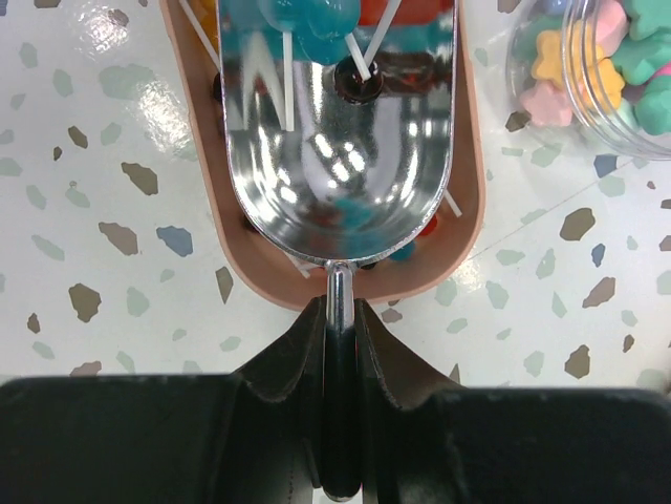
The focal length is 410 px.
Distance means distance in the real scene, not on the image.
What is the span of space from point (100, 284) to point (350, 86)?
158 millimetres

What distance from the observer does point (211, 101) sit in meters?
0.160

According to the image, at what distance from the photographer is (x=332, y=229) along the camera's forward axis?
120mm

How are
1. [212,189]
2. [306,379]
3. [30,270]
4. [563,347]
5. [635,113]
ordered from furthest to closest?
[563,347] > [30,270] > [635,113] > [212,189] > [306,379]

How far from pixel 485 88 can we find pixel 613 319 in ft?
0.459

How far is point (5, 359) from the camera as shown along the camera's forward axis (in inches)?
8.12

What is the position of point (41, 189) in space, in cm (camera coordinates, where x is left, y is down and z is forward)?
(13.9, -3.2, 18.7)

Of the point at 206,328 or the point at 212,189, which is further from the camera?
the point at 206,328

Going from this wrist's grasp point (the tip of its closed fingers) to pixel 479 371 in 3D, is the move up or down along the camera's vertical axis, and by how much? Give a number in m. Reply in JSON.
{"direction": "down", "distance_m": 0.043}

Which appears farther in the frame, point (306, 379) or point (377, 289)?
point (377, 289)

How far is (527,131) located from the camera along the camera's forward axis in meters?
0.192

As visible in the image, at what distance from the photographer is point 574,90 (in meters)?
0.164

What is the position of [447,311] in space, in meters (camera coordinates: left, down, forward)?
(-0.053, 0.027, 0.213)

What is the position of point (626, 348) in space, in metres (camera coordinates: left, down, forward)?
(-0.155, 0.049, 0.224)

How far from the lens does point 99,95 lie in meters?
0.179

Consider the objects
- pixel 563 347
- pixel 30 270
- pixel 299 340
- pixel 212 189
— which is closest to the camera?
pixel 299 340

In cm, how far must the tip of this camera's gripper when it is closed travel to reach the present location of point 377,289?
2.7

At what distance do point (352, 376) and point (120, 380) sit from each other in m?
0.082

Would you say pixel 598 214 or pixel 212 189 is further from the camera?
pixel 598 214

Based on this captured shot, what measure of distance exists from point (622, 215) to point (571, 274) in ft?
0.123

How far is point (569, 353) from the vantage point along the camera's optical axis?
22.2 cm

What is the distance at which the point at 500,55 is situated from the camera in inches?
7.22

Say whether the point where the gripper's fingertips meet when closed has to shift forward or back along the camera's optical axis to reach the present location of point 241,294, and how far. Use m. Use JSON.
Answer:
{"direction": "forward", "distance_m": 0.055}

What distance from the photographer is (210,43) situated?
15.9 cm

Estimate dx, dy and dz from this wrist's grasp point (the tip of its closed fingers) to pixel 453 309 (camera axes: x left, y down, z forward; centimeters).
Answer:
(-5.8, 0.8, 6.3)

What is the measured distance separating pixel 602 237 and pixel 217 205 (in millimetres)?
186

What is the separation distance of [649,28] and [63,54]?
0.236 m
